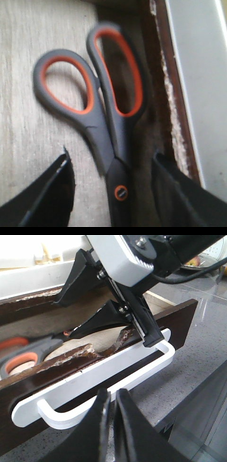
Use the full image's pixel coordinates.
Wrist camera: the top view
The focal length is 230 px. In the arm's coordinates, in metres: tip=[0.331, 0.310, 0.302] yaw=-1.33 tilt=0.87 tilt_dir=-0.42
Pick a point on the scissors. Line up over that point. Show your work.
Scissors: pixel (104, 109)
Going straight down, the gripper lands at: (117, 171)
Offset right in the image ≈ 0.016 m (as if seen from straight overhead; perspective puts the point's pixel left of the landing spot)
Offset up in the image ≈ 0.043 m
Image right, in the arm's axes = (cos(yaw), sin(yaw)) = (cos(-1.33), sin(-1.33)) = (0.238, -0.971)
Image up, in the arm's axes = (-sin(yaw), cos(yaw)) = (0.971, 0.238)
Move = offset right · image right + offset up · image up = 0.016 · (0.238, -0.971) + 0.043 · (0.971, 0.238) = (0.046, -0.005) m
Target = tip + move = (0.331, 0.310) + (0.046, -0.005) = (0.377, 0.305) m
Length of the move = √(0.046² + (-0.005)²) = 0.046 m
Lined up to begin with (within 0.02 m)? 0.046 ≥ 0.02, so no
